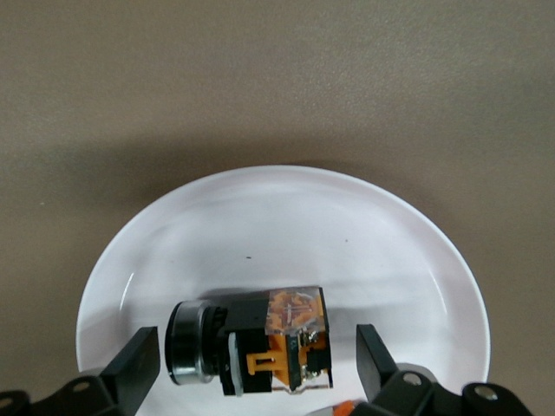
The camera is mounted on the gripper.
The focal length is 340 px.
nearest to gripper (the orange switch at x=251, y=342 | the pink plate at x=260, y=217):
the orange switch
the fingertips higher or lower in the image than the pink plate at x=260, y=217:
lower
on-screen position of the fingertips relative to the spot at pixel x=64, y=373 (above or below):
above
